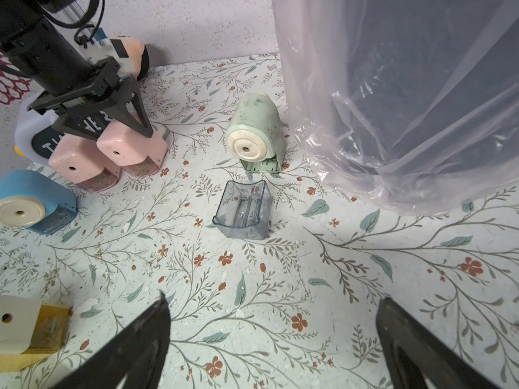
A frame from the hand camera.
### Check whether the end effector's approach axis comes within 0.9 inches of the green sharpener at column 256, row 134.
No.

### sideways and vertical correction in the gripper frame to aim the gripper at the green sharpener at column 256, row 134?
23 millimeters to the left; 32 millimeters up.

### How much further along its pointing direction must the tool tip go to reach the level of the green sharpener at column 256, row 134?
About 181 millimeters.

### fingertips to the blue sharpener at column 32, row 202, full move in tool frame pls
348 millimeters to the left; 64 millimeters down; 204 millimeters forward.

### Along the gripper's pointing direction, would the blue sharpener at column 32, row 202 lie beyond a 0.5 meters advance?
No.

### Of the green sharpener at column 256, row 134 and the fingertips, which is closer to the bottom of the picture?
The fingertips.

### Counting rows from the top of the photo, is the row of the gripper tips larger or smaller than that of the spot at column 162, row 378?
Smaller.

